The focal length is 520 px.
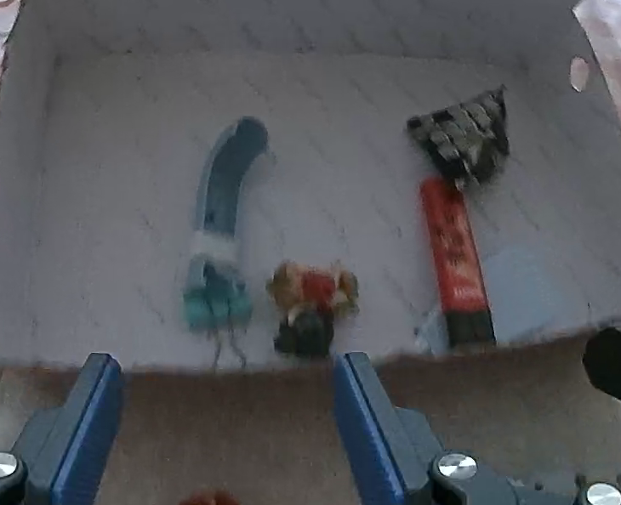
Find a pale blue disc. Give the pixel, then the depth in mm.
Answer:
(524, 289), 234 mm

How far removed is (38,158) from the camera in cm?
21.0

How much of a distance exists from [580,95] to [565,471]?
0.189 m

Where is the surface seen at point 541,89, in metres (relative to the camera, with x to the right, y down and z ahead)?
(0.142, -0.094, 0.281)

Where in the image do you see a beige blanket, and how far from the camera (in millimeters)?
(257, 425), 194 millimeters

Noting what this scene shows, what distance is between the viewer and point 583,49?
0.241 m

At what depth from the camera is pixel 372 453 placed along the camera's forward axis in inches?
3.59

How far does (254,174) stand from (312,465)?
12.8 cm

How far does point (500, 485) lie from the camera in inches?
3.03

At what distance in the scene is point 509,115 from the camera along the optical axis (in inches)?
10.97

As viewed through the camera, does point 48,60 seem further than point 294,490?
Yes

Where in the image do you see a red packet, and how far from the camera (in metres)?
(455, 263), 0.217 metres

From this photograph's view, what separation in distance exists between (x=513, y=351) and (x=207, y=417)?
14.2 centimetres

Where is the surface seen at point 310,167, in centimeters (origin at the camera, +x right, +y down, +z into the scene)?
(0.0, -3.9, 24.1)

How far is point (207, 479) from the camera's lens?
0.178 metres

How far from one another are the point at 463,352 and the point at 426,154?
105 mm

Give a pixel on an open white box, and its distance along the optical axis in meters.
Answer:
[42, 18], 0.202 meters

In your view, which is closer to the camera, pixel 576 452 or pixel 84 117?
pixel 576 452

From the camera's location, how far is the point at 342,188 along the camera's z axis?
0.789 ft

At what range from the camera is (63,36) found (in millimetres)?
219

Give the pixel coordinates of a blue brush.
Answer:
(227, 213)
